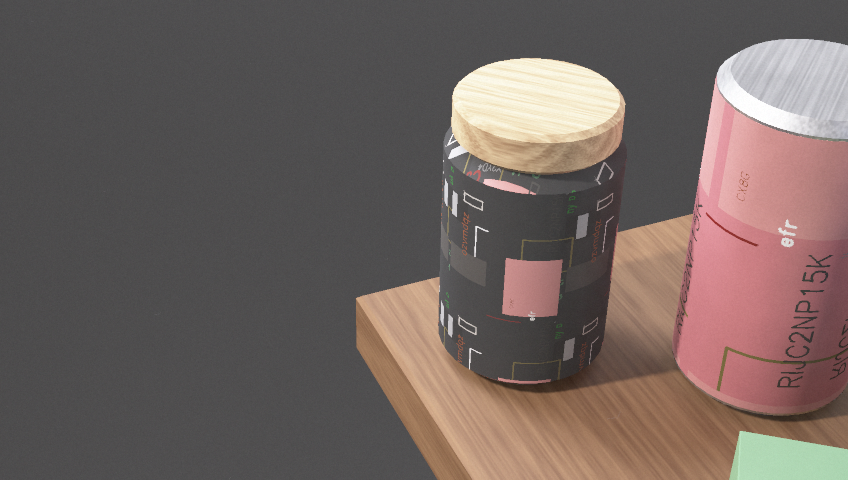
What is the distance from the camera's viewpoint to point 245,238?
5.479 ft

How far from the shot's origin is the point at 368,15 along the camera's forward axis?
2260 mm

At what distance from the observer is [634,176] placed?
1.817 m

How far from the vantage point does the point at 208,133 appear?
189.9 centimetres

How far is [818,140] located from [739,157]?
2.8 centimetres

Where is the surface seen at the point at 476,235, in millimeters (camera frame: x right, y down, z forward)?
(18, -2, 426)

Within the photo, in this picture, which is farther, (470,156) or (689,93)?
(689,93)

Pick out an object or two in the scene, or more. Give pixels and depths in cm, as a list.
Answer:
- jar (529, 218): 41.4 cm

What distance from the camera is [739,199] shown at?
40.8 centimetres

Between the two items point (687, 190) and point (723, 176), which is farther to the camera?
point (687, 190)

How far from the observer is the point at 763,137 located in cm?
39.1

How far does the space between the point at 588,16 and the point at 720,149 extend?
191.2cm

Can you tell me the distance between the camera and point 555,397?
18.01 inches

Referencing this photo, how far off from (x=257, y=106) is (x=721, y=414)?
1589 millimetres

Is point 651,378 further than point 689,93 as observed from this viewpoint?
No

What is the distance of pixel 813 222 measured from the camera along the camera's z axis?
1.307ft

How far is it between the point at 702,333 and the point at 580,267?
53 mm

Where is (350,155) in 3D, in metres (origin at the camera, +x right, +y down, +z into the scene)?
(-0.109, -0.126, 1.853)
